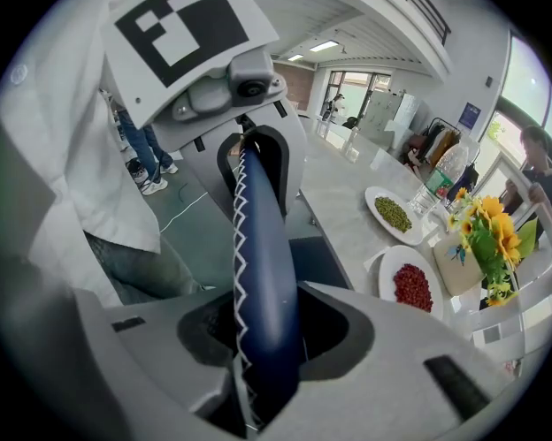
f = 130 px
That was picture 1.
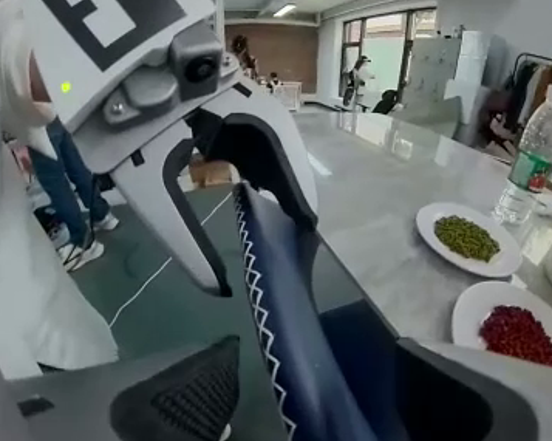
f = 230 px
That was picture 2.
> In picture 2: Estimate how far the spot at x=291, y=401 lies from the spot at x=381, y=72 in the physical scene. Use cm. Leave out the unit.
537.9
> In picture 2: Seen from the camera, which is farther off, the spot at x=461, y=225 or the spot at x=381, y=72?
spot at x=381, y=72
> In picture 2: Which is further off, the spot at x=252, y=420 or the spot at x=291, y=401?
spot at x=252, y=420
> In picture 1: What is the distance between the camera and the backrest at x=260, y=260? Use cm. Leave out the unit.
7.2
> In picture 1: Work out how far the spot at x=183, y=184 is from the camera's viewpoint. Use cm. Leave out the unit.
125.4
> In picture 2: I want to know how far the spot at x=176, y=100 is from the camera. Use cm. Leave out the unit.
11.8
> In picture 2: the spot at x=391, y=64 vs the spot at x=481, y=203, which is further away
spot at x=391, y=64
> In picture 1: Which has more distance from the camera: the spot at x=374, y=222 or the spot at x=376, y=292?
spot at x=374, y=222
